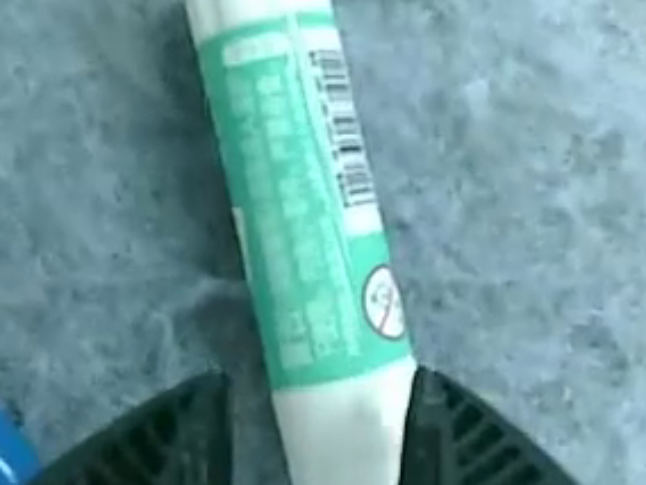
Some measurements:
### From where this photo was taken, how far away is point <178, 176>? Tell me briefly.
The depth at point <178, 176> is 14.8 centimetres.

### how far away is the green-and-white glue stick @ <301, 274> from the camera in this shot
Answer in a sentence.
Relative to the camera, the green-and-white glue stick @ <301, 274> sits at a depth of 13.1 centimetres.

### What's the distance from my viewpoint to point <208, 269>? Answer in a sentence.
The distance between the camera and point <208, 269> comes out to 14.8 centimetres.

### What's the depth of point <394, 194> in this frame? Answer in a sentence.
Seen from the camera, point <394, 194> lies at a depth of 15.0 centimetres.

